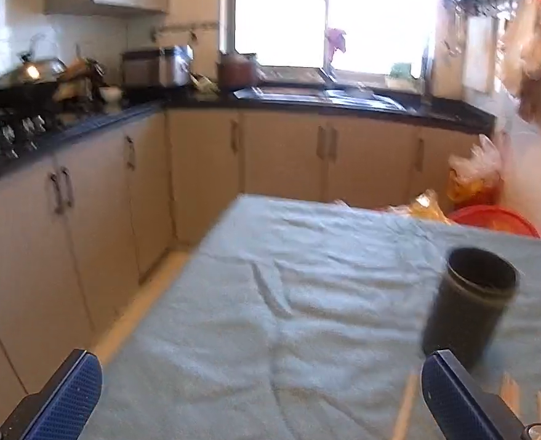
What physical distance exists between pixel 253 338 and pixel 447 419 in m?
0.29

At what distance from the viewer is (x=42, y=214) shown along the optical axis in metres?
0.93

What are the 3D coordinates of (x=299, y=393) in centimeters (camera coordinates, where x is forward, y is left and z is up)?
(30.2, -2.6, -14.9)

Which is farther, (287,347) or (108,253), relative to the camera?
(108,253)

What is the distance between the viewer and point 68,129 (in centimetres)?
105.6

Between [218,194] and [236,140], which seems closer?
[236,140]

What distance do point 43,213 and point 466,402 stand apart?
1.10 m

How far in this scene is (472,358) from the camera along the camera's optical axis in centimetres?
31.7

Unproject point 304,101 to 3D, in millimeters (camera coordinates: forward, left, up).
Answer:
(1502, -139, 486)

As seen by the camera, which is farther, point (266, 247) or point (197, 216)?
point (197, 216)

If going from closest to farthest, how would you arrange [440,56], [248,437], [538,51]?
[248,437], [538,51], [440,56]

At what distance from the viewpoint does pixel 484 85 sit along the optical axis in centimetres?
140.6

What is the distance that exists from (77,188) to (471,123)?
1.50 metres

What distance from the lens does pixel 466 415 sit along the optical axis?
0.08 m

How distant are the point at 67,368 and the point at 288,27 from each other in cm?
220.8

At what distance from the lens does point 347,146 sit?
153.3 cm

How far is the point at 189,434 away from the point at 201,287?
202mm

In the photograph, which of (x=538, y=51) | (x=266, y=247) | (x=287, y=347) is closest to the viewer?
(x=287, y=347)

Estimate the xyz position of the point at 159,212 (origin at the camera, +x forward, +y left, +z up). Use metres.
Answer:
(1.688, 0.510, 0.040)

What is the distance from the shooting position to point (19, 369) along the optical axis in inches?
32.94

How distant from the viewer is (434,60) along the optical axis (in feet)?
5.67

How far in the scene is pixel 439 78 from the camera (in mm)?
1761

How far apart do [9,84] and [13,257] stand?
60.1 centimetres
